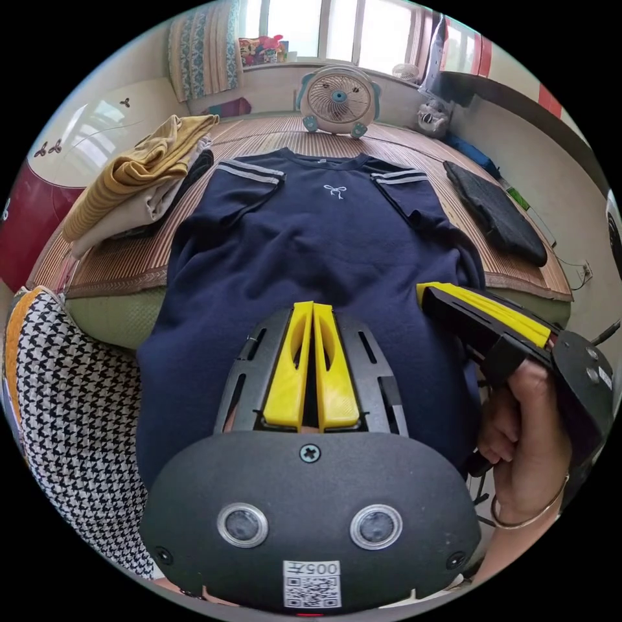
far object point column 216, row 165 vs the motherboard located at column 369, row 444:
No motherboard visible.
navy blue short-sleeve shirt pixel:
column 311, row 247
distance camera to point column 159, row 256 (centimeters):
23
